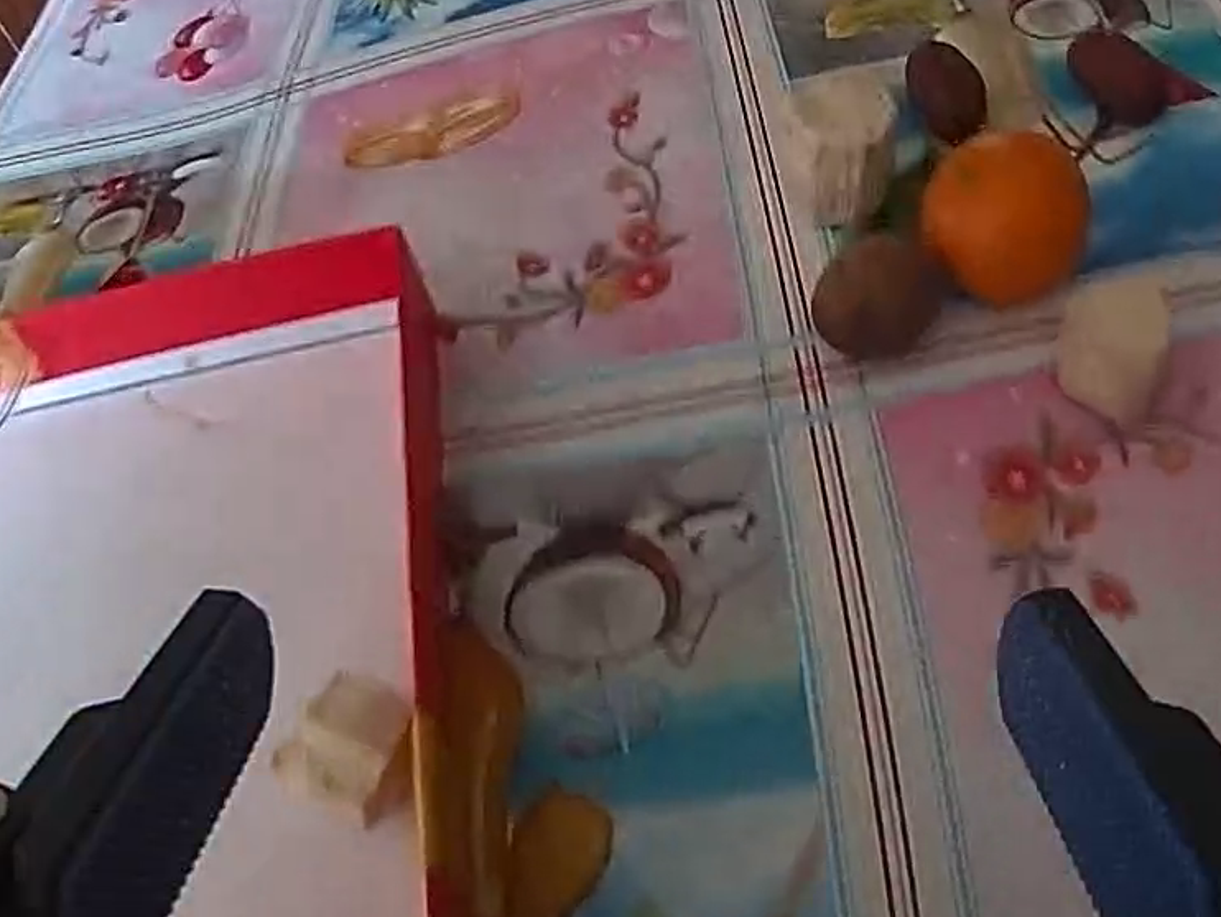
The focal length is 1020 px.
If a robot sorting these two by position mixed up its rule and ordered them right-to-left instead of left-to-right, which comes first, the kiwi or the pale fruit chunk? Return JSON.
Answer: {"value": "the kiwi"}
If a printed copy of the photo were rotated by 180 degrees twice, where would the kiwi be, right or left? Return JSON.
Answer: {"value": "right"}
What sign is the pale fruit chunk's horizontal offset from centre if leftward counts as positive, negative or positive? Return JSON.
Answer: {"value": "positive"}
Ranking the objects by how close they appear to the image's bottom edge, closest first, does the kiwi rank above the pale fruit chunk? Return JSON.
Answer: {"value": "no"}
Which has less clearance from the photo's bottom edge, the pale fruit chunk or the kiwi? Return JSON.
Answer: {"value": "the pale fruit chunk"}
